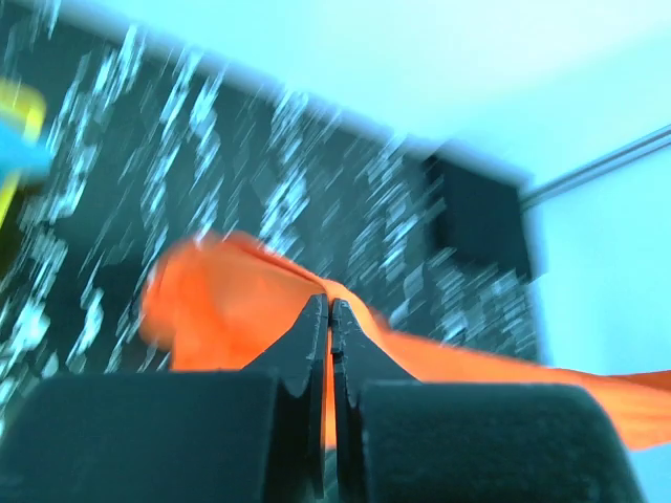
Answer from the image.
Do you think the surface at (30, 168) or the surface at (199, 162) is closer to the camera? the surface at (30, 168)
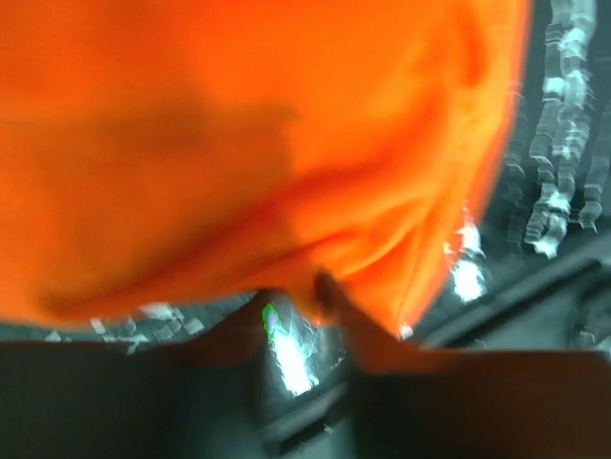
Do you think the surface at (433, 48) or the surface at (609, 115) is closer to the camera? the surface at (433, 48)
